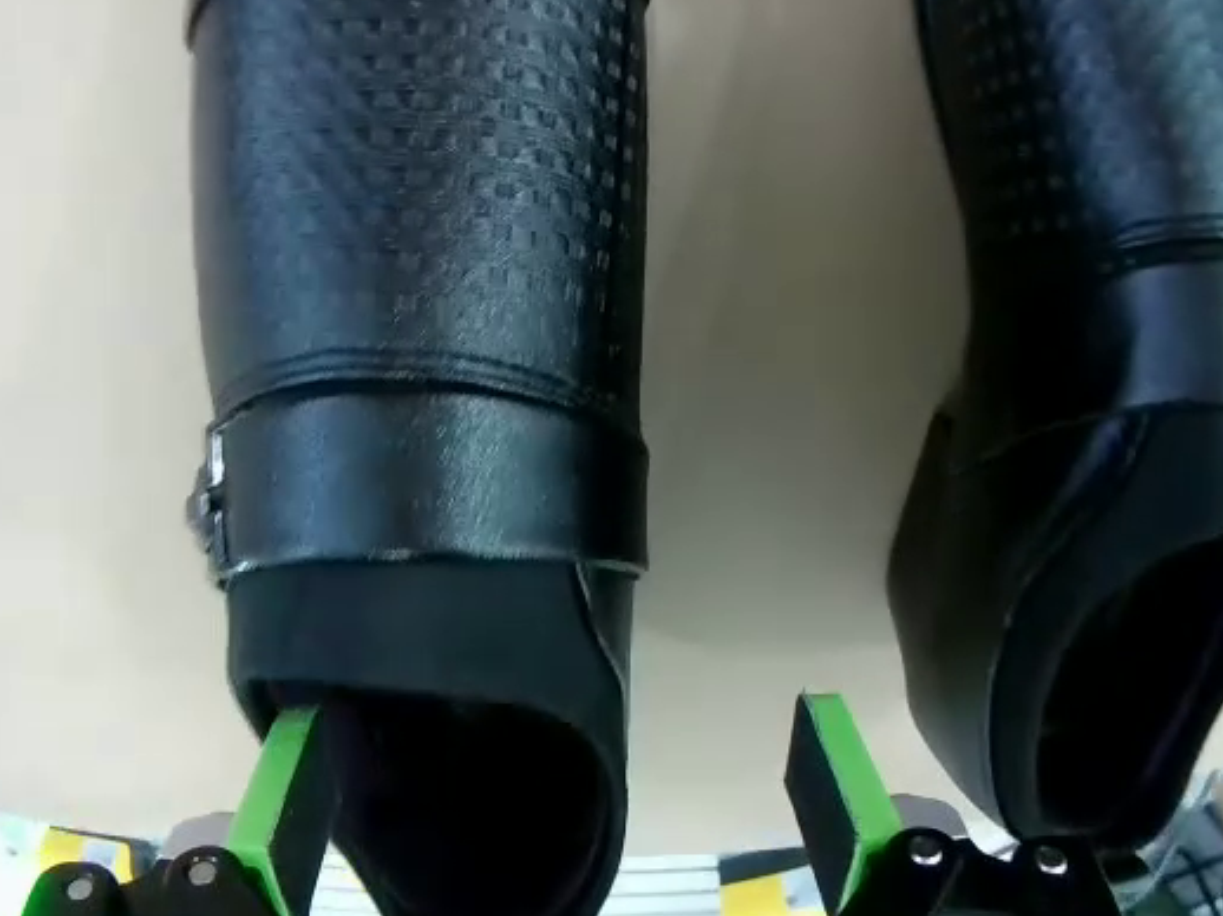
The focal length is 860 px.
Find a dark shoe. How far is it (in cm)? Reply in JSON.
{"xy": [421, 69], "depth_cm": 11.1}
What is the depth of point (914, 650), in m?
0.185
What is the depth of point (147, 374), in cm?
19.8
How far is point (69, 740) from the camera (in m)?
0.278
